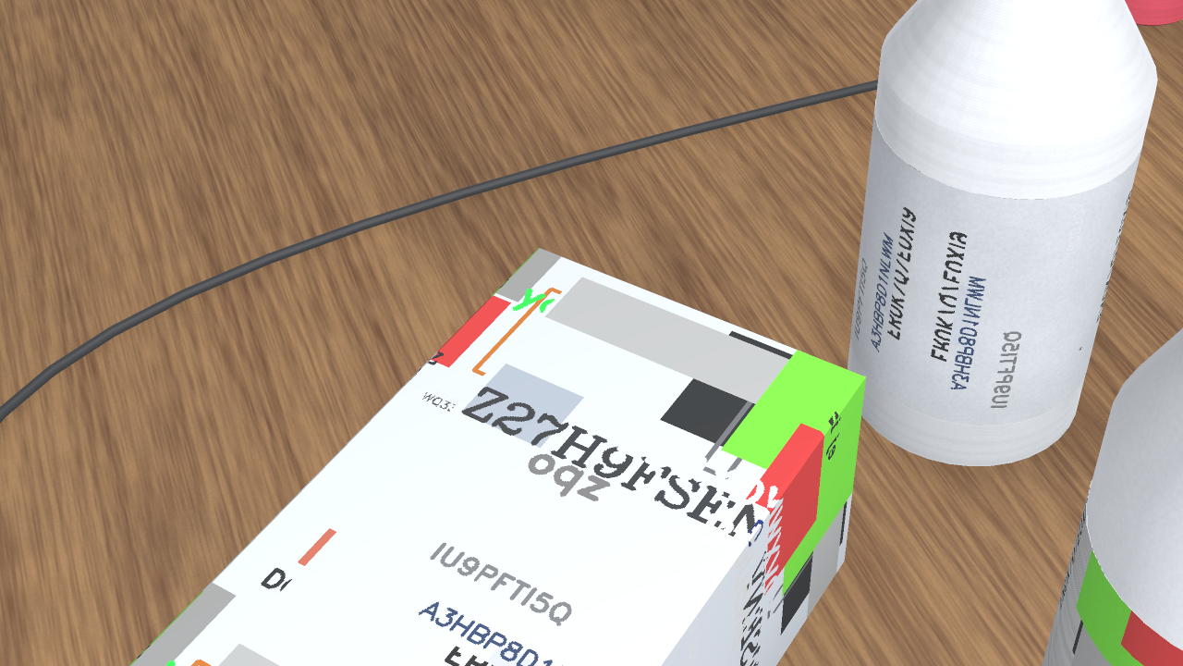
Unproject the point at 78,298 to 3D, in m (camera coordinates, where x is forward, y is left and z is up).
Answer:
(0.467, 0.145, 0.010)

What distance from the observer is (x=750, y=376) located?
347 millimetres

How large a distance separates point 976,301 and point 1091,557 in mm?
124

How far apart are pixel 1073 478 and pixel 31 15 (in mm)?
385

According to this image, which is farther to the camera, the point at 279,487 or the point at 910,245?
the point at 279,487

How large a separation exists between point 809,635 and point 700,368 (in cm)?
7.2

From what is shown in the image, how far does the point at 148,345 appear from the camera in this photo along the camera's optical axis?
45.2 cm

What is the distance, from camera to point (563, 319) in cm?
36.1

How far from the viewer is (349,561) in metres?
0.314

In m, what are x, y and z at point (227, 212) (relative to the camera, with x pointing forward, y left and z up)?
(0.492, 0.109, 0.036)

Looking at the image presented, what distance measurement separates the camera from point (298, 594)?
12.16 inches

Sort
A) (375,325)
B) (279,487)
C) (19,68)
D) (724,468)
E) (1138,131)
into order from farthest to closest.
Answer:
(19,68) > (375,325) > (279,487) > (1138,131) > (724,468)

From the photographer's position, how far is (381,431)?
339 mm

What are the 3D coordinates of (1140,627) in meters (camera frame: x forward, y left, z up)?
(0.247, -0.082, -0.044)

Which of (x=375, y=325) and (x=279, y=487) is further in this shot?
(x=375, y=325)

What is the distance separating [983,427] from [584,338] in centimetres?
10.9

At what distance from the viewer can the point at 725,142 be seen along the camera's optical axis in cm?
50.9

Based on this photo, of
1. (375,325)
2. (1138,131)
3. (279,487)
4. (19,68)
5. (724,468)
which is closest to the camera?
(724,468)

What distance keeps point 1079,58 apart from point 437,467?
0.511ft

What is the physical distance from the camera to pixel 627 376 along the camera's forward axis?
0.348 meters

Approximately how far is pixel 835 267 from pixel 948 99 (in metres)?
0.123

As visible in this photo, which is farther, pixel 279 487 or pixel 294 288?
pixel 294 288

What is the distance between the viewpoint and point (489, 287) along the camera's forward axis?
0.464 meters
